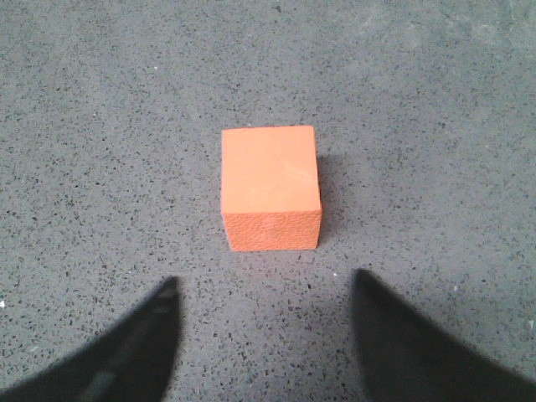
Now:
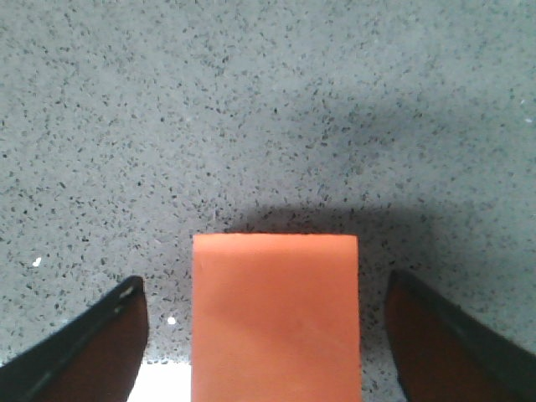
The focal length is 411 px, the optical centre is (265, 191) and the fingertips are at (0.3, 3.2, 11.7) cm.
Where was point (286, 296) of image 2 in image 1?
[274, 154]
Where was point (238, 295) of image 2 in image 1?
[247, 155]
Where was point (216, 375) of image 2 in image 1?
[235, 191]
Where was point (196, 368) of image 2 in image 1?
[224, 189]
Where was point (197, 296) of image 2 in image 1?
[224, 156]
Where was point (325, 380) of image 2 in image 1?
[298, 191]
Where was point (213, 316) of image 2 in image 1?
[233, 165]
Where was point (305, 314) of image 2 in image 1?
[285, 162]
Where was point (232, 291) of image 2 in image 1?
[243, 154]
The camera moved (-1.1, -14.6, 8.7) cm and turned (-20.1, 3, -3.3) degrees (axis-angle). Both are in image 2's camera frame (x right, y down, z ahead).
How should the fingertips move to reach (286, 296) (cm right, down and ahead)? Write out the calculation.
In image 1: (274, 154)
Lens distortion: small
With the camera's turn undone = (274, 154) rotated by (20.1, -3, 3.3) degrees = (259, -3)
Shift in y = -3 - 296 = -299 px
Pixels from centre = -3 - 191 = -194 px
Depth = (focal length · move down - pixels from centre · move ahead) / shift = (411 · (-14.6) - (-194) · 8.7) / (-299) = (-6000.6 - (-1687.8)) / (-299) = -4312.8 / (-299) = 14.4 cm
Right of the camera = (x - centre x) · depth / focal length = (286 - 265) · 14.4 / 411 = 0.7 cm
Down from the camera = (y - centre y) · depth / focal length = (296 - 191) · 14.4 / 411 = 3.7 cm
Offset = (right, down, depth) - fingertips = (0.7, 3.7, 14.4) - (0.3, 3.2, 11.7) = (0.4, 0.5, 2.7) cm
If I closed now, would that point be between the fingertips? no
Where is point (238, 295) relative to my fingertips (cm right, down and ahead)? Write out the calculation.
In image 1: (247, 155)
Lens distortion: small
With the camera's turn undone = (247, 155) rotated by (20.1, -3, 3.3) degrees = (229, -4)
Shift in y = -4 - 295 = -299 px
Pixels from centre = -4 - 191 = -195 px
Depth = (focal length · move down - pixels from centre · move ahead) / shift = (411 · (-14.6) - (-195) · 8.7) / (-299) = (-6000.6 - (-1696.5)) / (-299) = -4304.1 / (-299) = 14.4 cm
Right of the camera = (x - centre x) · depth / focal length = (238 - 265) · 14.4 / 411 = -0.9 cm
Down from the camera = (y - centre y) · depth / focal length = (295 - 191) · 14.4 / 411 = 3.6 cm
Offset = (right, down, depth) - fingertips = (-0.9, 3.6, 14.4) - (0.3, 3.2, 11.7) = (-1.2, 0.4, 2.7) cm
If I closed now, would that point be between the fingertips? no
